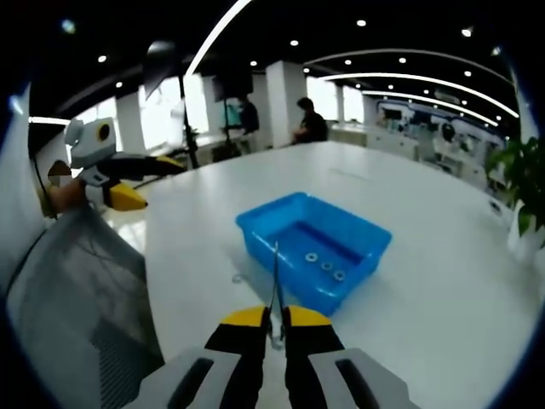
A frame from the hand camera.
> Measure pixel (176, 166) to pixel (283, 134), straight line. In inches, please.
About 157.0 inches
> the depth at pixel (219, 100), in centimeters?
About 159.2 centimeters
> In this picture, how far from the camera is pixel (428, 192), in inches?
About 15.8 inches
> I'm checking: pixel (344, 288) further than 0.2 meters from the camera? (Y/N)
N
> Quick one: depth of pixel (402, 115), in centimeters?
About 348.3 centimeters
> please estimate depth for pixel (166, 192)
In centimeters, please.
About 54.0 centimeters
